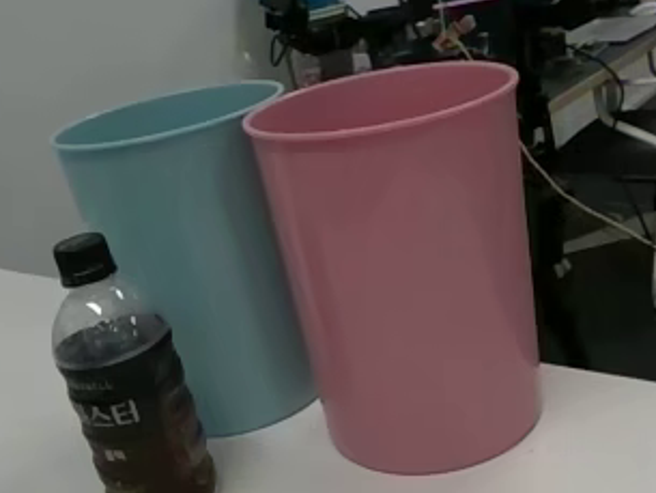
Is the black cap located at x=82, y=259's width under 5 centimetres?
yep

